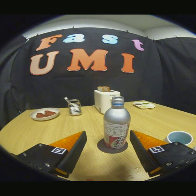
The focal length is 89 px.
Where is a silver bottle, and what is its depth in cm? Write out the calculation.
Pixel: (116, 123)
Opposite edges: (103, 123), (130, 123)
Apparent size = 130 - 103 = 27 px
True size: about 6.1 cm
Distance = focal length * true size / apparent size = 89 * 6.1 / 27 = 20.1 cm
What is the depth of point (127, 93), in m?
0.778
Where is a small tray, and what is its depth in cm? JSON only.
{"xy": [144, 105], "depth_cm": 62.3}
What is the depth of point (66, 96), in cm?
66.4
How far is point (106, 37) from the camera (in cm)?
58.6
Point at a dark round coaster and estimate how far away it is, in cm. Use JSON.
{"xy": [114, 151], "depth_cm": 22.0}
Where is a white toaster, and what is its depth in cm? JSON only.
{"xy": [104, 100], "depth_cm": 48.5}
